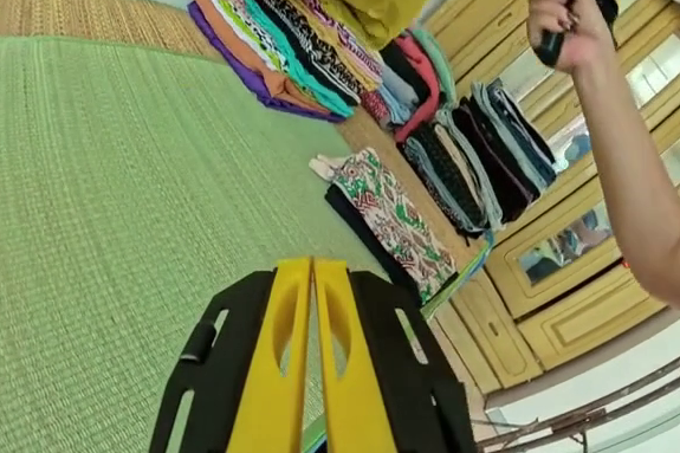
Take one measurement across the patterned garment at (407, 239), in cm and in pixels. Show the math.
Real size ≈ 42.2 cm
Opposite edges: (349, 159), (442, 287)
Apparent size = √((442 − 349)² + (287 − 159)²) = 158 px
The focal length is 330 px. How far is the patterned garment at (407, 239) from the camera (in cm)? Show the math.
Depth = focal length × real size / apparent size = 330 × 42.2 / 158 = 88.1 cm
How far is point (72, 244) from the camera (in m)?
0.358
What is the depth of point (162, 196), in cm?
48.2
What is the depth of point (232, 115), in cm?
72.5
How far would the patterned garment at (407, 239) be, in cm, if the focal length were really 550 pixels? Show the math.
Depth = focal length × real size / apparent size = 550 × 42.2 / 158 = 146.9 cm
